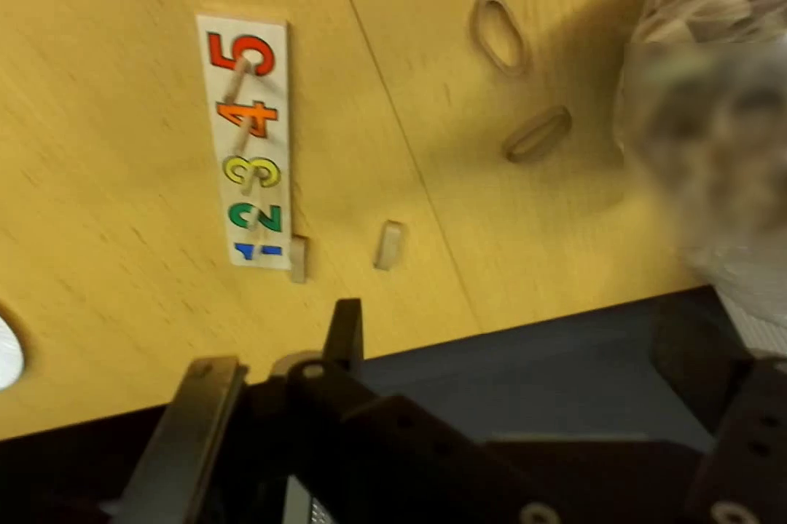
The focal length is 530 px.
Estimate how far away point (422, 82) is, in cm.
36.5
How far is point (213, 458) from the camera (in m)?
0.087
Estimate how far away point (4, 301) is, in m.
0.511
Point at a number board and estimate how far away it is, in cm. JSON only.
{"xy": [261, 147], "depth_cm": 38.6}
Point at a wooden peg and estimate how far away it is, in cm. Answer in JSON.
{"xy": [237, 81], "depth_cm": 34.9}
